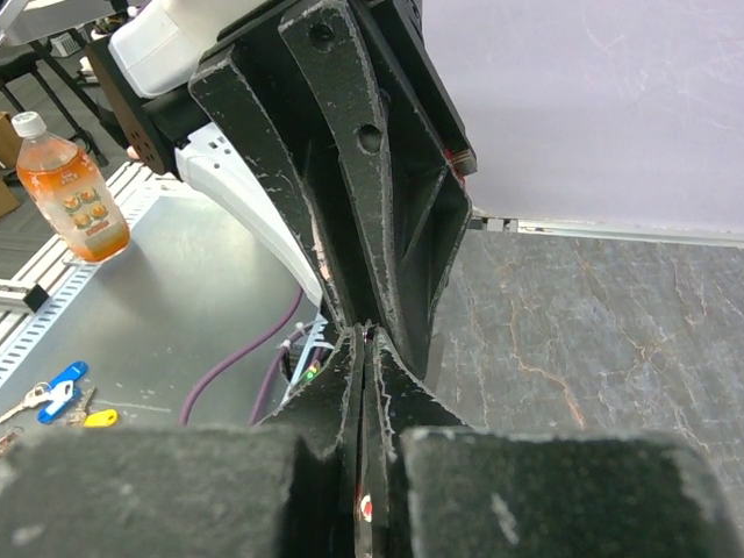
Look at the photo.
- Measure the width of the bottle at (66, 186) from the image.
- Somewhere near 8.5 centimeters.
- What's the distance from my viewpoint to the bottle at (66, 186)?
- Looks like 60.4 centimeters.
